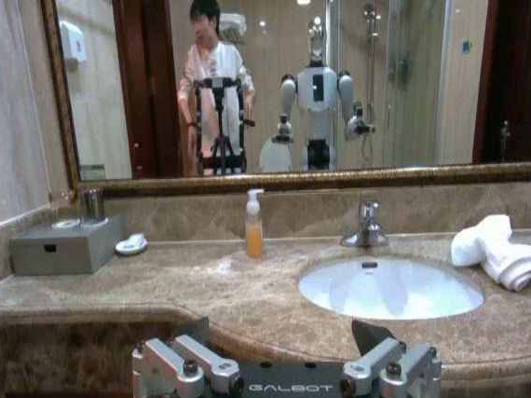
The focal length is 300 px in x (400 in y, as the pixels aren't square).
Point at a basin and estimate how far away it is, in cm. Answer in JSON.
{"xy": [364, 288], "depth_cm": 74.3}
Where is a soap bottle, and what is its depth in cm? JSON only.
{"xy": [252, 210], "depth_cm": 85.7}
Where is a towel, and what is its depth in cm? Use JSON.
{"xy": [513, 265], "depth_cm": 62.5}
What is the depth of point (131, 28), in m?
1.994
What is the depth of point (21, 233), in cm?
86.3
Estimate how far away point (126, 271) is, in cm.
82.8
